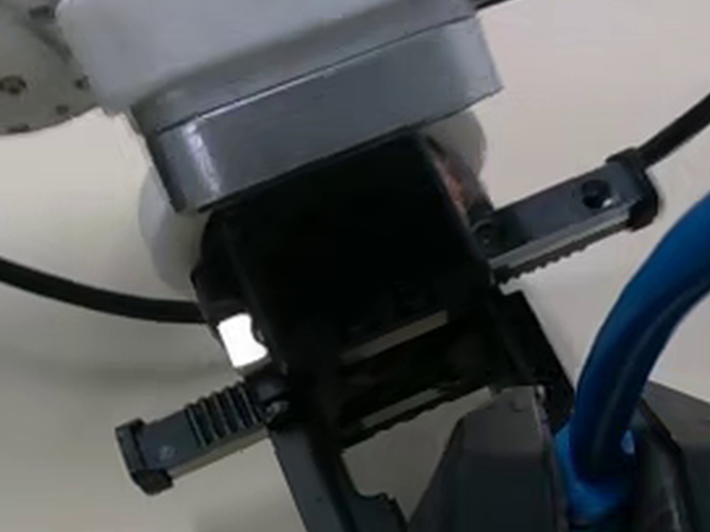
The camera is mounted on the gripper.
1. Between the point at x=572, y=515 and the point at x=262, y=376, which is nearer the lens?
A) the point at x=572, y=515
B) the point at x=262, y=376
A) the point at x=572, y=515
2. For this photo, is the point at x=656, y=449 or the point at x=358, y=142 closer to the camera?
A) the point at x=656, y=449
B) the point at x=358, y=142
A) the point at x=656, y=449
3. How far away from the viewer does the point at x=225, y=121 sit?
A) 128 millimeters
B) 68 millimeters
A) 128 millimeters
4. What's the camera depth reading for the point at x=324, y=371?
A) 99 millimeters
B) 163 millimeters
B) 163 millimeters
